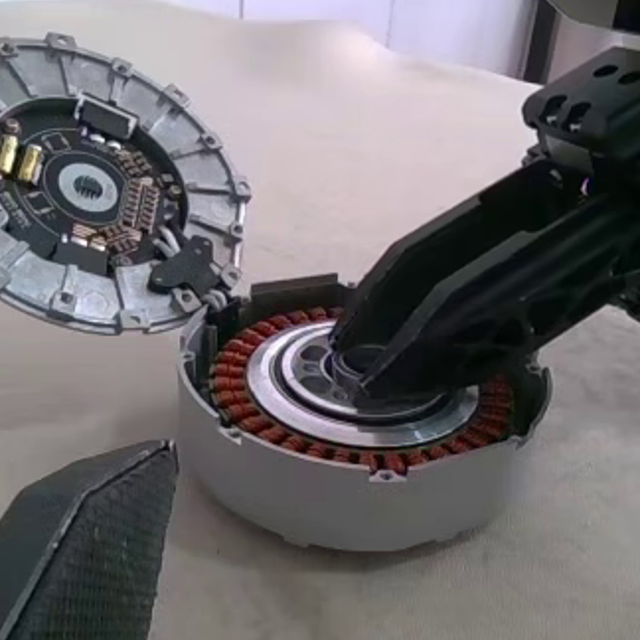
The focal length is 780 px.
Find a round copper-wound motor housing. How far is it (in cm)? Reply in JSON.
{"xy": [328, 473], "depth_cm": 15.4}
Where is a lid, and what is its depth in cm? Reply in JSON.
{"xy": [66, 176], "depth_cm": 17.4}
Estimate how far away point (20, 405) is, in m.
0.204
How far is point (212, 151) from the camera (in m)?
0.195
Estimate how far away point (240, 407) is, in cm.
17.0
